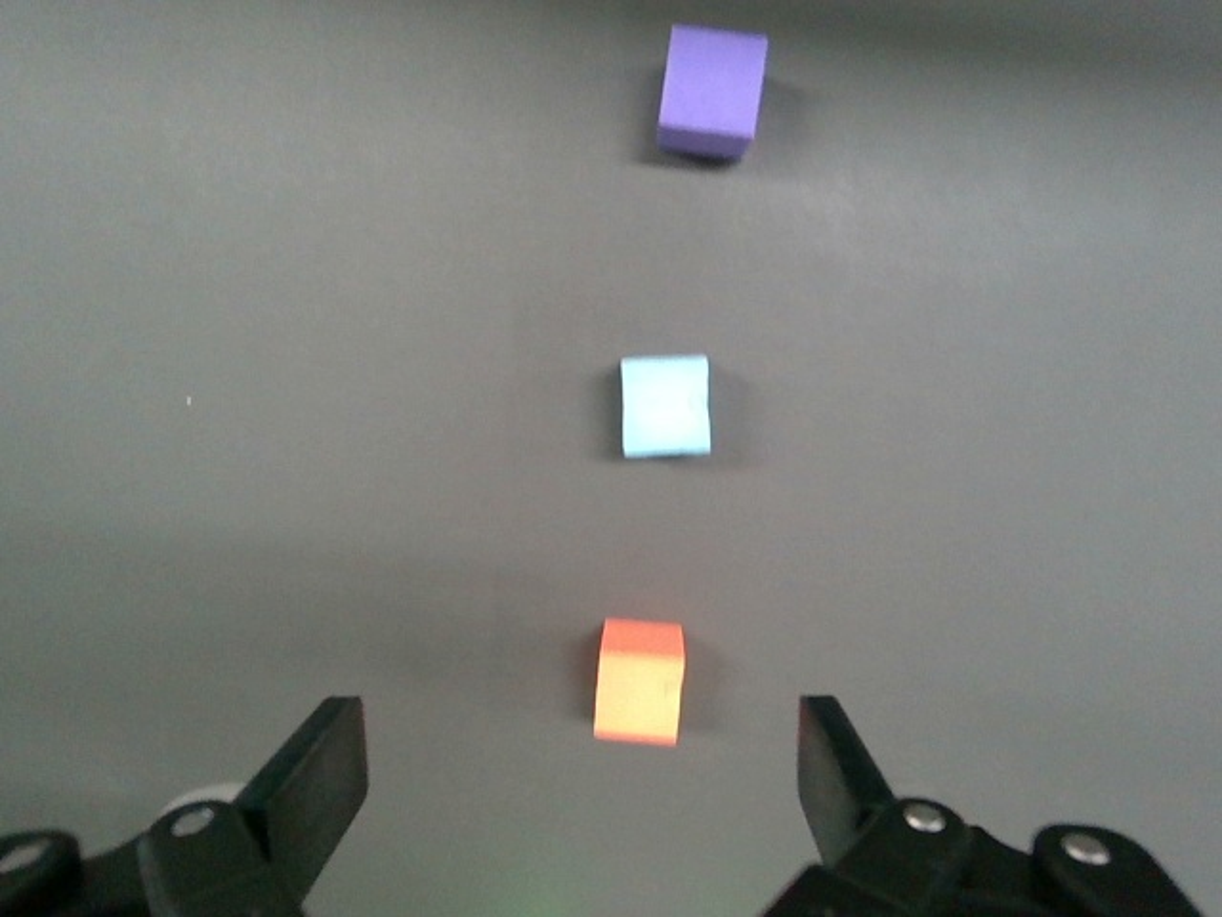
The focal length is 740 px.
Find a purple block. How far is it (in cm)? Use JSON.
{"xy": [711, 90], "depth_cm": 46.1}
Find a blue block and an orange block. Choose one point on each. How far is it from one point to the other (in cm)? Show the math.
Blue block: at (665, 404), depth ≈ 50.1 cm
Orange block: at (638, 681), depth ≈ 52.2 cm
Difference across the image ≈ 19.5 cm
Depth difference = 52.2 - 50.1 = 2.1 cm
Distance = sqrt(difference across the image^2 + depth difference^2) = sqrt(19.5^2 + 2.1^2) = 19.6 cm
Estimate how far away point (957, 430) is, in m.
0.544
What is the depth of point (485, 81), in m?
0.521
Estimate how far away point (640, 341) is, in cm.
54.5
